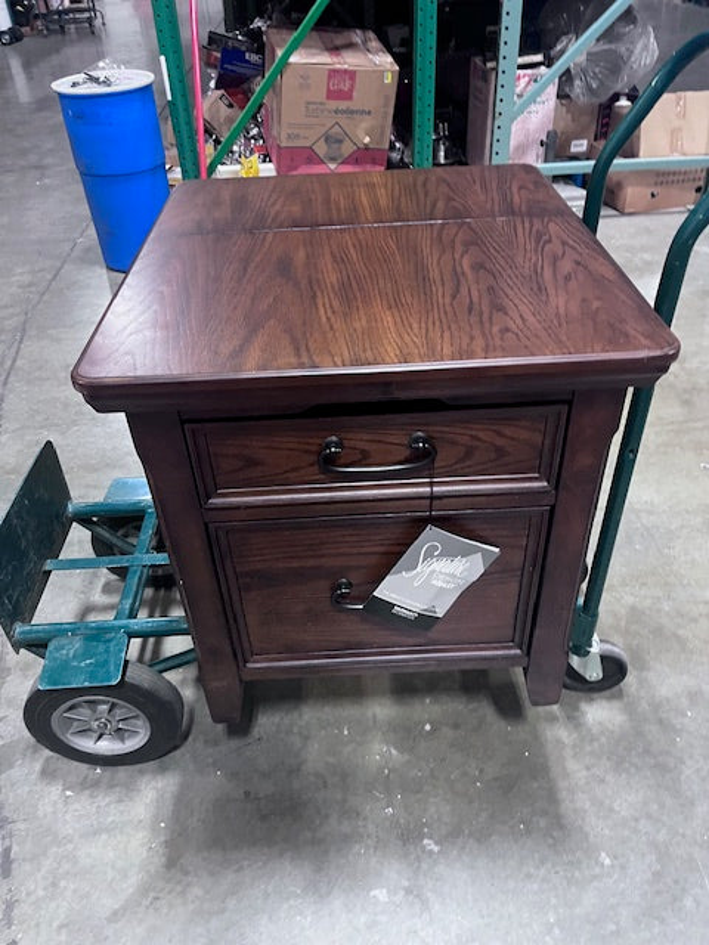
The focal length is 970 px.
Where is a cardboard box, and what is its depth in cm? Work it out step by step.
Pixel: (330, 102)
Endpoints: (313, 173), (346, 30)
Size in pixels = sqrt((346 - 313)**2 + (173 - 30)**2) = 147 px
Actual size ~ 46.7 cm
Distance = focal length * actual size / size in pixels = 970 * 46.7 / 147 = 308.2 cm
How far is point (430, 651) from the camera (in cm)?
175.1
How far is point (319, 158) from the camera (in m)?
3.211
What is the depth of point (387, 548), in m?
1.610
